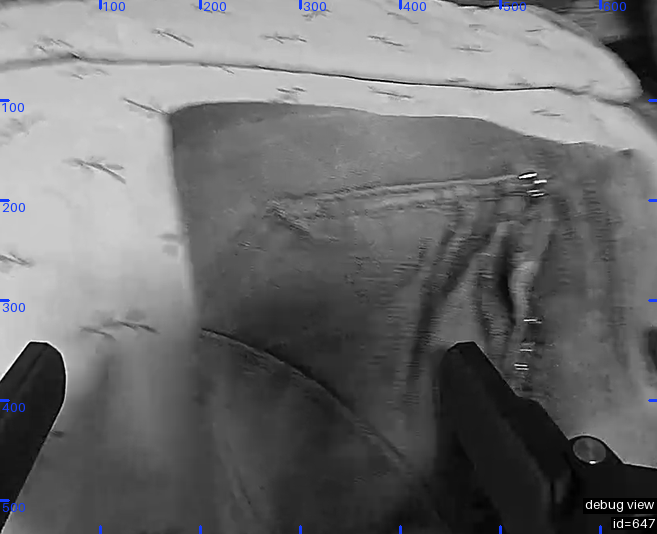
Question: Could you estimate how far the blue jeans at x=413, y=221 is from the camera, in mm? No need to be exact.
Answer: 149

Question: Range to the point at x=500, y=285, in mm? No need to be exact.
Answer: 140

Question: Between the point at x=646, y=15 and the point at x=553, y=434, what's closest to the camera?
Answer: point at x=553, y=434

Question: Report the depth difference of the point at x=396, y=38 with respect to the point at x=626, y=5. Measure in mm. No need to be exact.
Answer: -156

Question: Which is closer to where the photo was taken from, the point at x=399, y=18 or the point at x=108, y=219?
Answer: point at x=108, y=219

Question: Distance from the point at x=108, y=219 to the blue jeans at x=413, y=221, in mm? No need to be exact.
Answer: 115

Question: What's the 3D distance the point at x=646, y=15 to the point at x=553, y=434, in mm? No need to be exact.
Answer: 600

